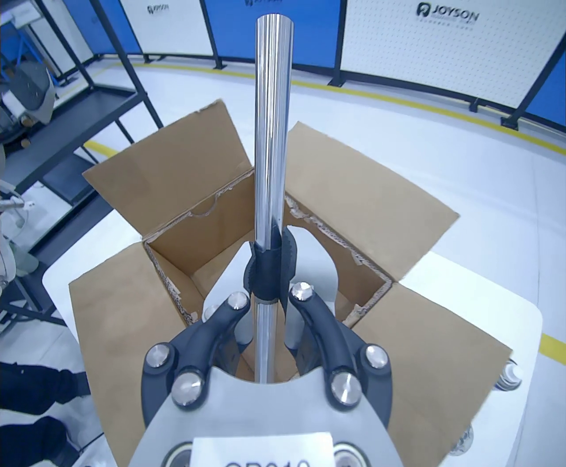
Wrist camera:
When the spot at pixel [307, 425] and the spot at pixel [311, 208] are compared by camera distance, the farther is the spot at pixel [311, 208].
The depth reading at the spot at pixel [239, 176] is 395 mm.
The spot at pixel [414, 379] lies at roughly 195 mm from the camera.
